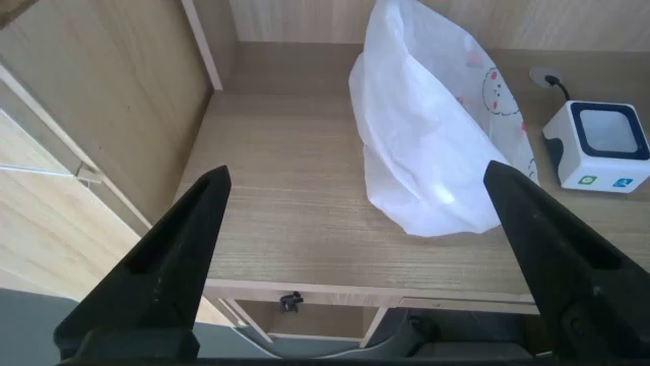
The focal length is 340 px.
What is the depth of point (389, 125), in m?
0.395
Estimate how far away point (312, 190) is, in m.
0.452
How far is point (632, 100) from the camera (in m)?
0.548
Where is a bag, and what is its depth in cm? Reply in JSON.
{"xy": [427, 132], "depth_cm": 36.8}
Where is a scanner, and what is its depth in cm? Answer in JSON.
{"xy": [599, 142], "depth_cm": 42.5}
